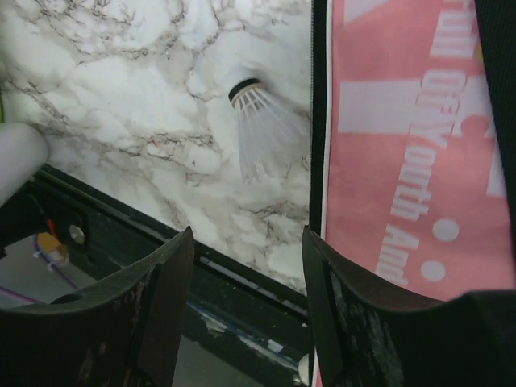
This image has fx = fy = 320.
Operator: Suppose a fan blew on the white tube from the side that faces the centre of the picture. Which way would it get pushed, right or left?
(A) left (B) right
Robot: A
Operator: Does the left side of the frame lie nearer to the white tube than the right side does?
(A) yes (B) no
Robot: A
